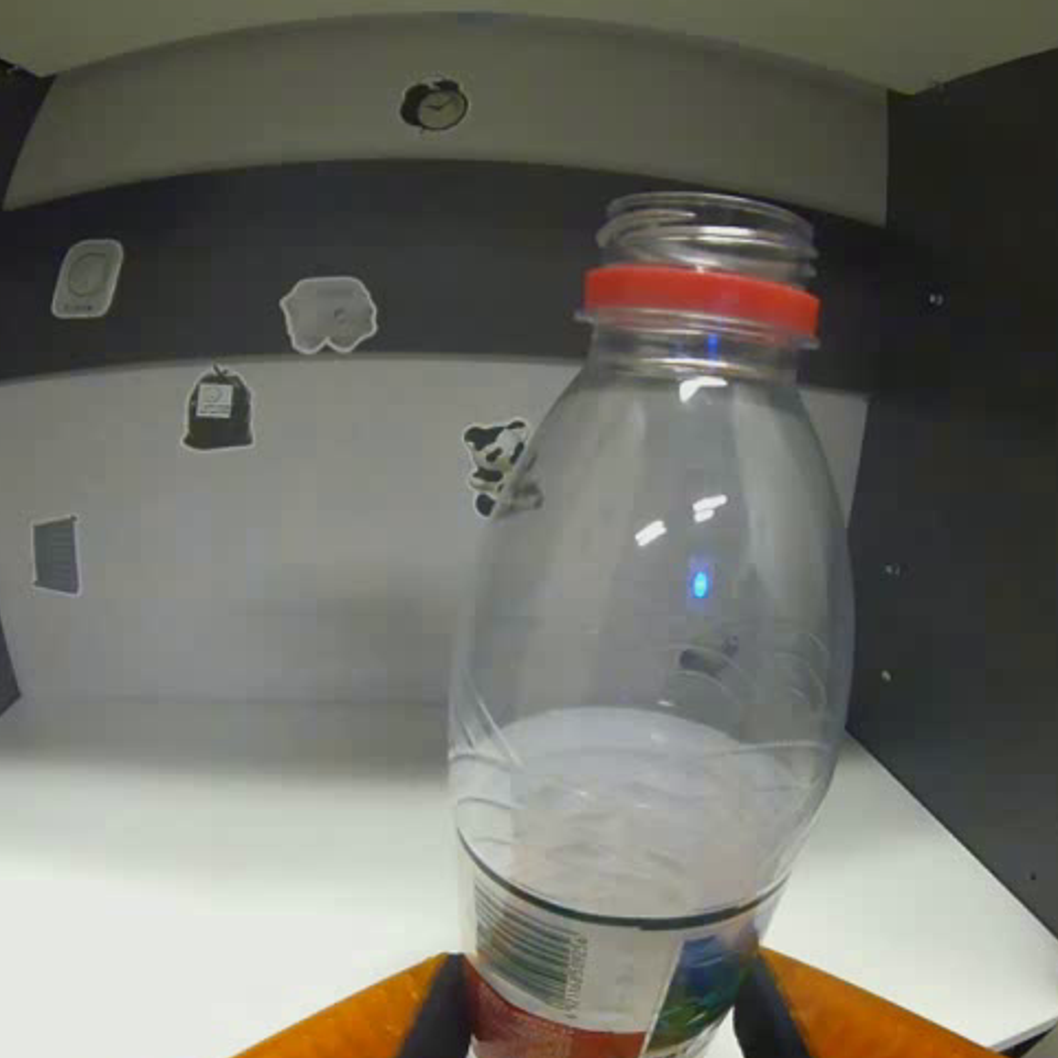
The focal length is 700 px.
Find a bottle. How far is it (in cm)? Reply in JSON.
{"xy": [652, 656], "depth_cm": 7.8}
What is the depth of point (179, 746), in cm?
30.8
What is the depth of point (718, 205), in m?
0.07
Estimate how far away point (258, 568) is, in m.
0.33
